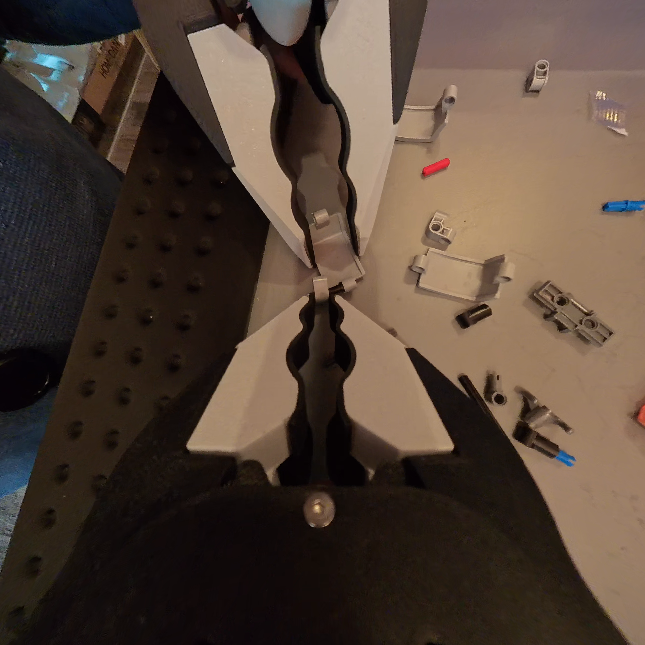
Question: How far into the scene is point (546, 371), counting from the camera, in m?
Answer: approx. 0.14 m

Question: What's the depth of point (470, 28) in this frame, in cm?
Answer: approx. 18 cm

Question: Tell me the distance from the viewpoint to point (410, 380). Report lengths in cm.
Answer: approx. 8 cm

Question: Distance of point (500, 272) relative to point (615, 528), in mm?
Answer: approx. 126 mm

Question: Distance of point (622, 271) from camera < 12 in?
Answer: yes

